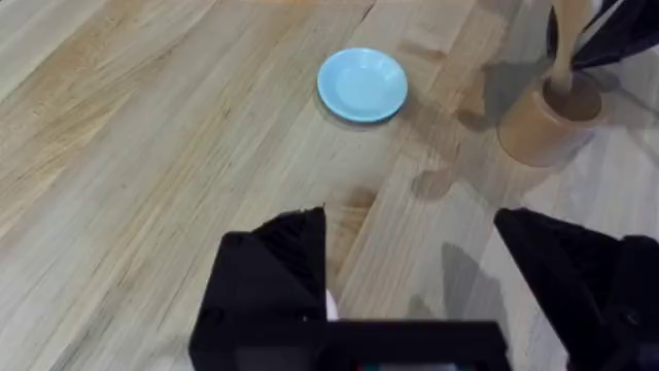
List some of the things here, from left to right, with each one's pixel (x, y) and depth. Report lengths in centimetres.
1. light blue plate: [356, 85]; 33.7 cm
2. brown utensil holder: [544, 128]; 27.8 cm
3. wooden spoon: [571, 15]; 21.6 cm

